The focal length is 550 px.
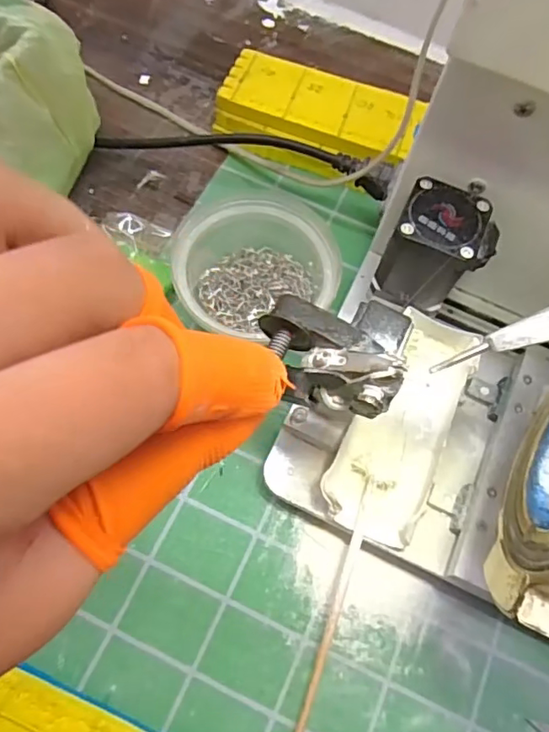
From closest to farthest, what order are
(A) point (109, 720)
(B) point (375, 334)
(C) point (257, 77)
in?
(B) point (375, 334) < (A) point (109, 720) < (C) point (257, 77)

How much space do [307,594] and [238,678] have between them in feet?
0.182

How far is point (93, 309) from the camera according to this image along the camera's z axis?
0.342 ft

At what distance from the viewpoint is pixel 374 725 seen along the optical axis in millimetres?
286

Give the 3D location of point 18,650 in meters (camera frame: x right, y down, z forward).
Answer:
(-0.051, 0.057, 0.110)

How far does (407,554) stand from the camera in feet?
0.980

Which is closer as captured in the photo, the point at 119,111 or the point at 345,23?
the point at 119,111

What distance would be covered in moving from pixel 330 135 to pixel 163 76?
0.158 m

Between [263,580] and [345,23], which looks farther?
[345,23]

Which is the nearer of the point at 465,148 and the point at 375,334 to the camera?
the point at 375,334

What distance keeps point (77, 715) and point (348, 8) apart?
56.2cm

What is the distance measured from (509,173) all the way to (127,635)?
1.031ft

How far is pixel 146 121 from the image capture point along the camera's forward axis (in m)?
0.425

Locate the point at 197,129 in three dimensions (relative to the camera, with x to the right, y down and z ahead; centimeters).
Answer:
(-6.0, -18.3, 42.7)

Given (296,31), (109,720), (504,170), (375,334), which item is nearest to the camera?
(375,334)

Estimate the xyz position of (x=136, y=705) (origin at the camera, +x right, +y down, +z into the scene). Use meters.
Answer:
(-0.070, 0.174, 0.282)

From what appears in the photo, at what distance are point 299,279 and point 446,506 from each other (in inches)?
6.43

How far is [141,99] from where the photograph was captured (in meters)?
0.434

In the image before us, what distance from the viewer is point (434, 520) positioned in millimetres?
307

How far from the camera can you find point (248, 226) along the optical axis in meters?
0.380

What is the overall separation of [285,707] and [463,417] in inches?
7.37

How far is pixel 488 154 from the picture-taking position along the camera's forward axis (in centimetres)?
27.8

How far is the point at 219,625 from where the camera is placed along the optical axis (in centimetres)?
29.9
